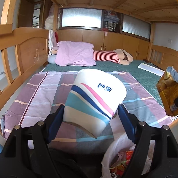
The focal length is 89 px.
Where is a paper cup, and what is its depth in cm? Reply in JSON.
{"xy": [93, 100], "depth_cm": 10.1}
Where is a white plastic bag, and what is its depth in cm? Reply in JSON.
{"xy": [117, 151], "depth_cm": 28.0}
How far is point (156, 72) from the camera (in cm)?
108.4
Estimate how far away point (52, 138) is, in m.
0.068
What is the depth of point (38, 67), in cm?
81.1
